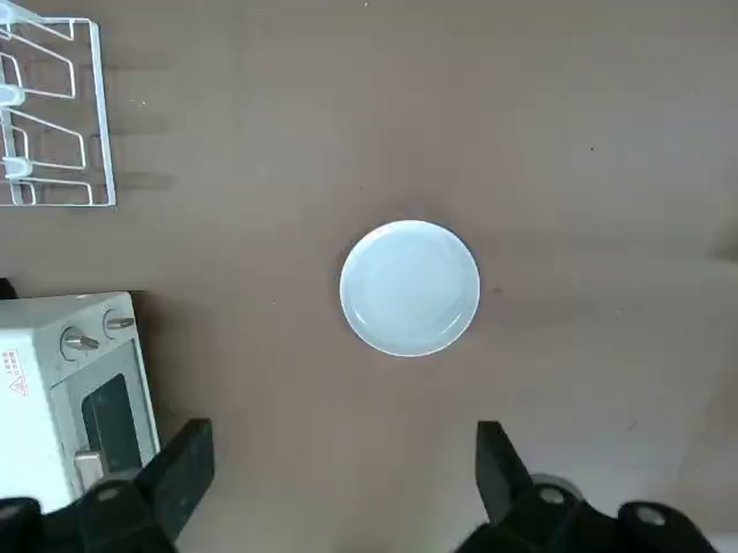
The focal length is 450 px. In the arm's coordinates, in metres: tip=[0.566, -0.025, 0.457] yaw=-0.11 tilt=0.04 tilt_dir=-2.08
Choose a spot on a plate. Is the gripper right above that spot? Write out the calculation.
Plate: pixel (408, 275)
Going straight down, the gripper lands at: (375, 266)
Error right in the picture ~ 0.044 m
Error up in the picture ~ -0.013 m
Picture right, in the arm's axes = (cos(yaw), sin(yaw)) = (cos(-0.11), sin(-0.11)) = (0.994, -0.110)
Picture up, in the arm's axes = (-sin(yaw), cos(yaw)) = (0.110, 0.994)
Move = error right * picture right + error up * picture up = 0.044 * (0.994, -0.110) + (-0.013) * (0.110, 0.994) = (0.042, -0.018) m
New position = tip + move = (0.566, -0.025) + (0.042, -0.018) = (0.608, -0.043) m
Distance to move = sqrt(0.042**2 + (-0.018)**2) = 0.046 m
Lined up (within 0.02 m)? 0.046 >= 0.02, so no
